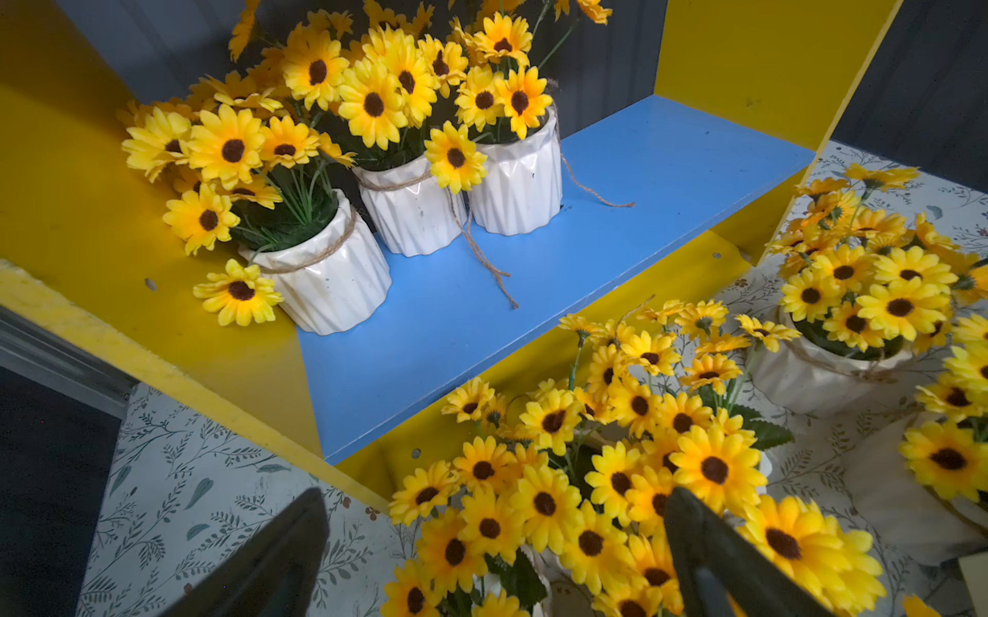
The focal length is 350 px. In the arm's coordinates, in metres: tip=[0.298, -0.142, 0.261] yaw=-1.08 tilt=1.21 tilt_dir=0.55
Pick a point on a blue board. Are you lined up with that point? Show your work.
Blue board: pixel (667, 157)
Where the gripper would land if lowered straight down: (534, 576)
Gap right in the image ≈ 0.171 m
Gap up in the image ≈ 0.327 m
Image right, in the arm's axes = (cos(yaw), sin(yaw)) = (cos(-1.08), sin(-1.08)) = (0.471, -0.882)
Image up, in the arm's axes = (-sin(yaw), cos(yaw)) = (0.882, 0.471)
Move = gap right * image right + gap up * image up = 0.171 * (0.471, -0.882) + 0.327 * (0.882, 0.471) = (0.369, 0.003) m
Target = tip + move = (0.298, -0.142) + (0.369, 0.003) = (0.667, -0.139) m
Distance to move = sqrt(0.369^2 + 0.003^2) = 0.369 m
Lined up (within 0.02 m)? 0.369 >= 0.02, so no
